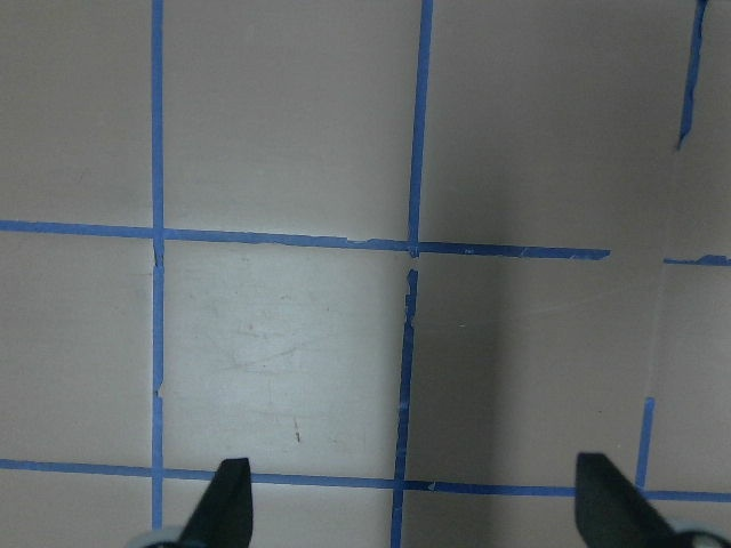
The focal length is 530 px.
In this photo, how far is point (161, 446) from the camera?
52.7cm

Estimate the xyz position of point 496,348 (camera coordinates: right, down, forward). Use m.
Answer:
(0.124, 0.071, 0.514)

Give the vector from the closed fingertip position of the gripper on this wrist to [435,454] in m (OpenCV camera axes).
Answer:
(0.054, 0.121, 0.368)

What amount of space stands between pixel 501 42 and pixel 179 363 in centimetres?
42.6

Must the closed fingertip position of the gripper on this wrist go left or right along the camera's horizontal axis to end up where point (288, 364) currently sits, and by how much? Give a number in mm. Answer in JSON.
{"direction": "left", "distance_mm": 91}

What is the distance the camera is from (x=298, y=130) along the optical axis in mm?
488

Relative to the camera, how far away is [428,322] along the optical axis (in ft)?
1.68

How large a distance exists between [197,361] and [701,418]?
50.1cm

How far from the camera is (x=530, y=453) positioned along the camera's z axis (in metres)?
0.53

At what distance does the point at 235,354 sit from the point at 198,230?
12.5 centimetres

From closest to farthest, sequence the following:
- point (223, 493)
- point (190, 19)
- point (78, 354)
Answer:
point (223, 493) < point (190, 19) < point (78, 354)

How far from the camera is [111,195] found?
1.626 ft

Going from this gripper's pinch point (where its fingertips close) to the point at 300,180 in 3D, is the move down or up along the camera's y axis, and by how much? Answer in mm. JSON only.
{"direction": "up", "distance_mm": 146}

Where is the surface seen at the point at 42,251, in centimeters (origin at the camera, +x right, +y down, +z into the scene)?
(-31.0, -2.3, 50.2)

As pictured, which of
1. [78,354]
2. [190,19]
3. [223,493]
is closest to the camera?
[223,493]

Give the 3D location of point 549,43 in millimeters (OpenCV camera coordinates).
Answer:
(164, -210, 478)

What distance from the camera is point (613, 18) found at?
47.5 centimetres

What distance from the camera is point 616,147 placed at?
0.49 metres

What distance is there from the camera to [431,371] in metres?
0.52

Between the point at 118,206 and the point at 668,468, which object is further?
the point at 668,468

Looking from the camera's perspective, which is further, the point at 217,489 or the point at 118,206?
the point at 118,206

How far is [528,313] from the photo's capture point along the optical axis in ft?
1.67

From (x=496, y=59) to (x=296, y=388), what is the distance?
1.184ft

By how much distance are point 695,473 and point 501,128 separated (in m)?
0.40

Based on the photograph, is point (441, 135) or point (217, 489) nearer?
point (217, 489)

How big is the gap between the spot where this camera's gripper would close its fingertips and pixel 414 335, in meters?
0.35

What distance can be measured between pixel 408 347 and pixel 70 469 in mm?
361
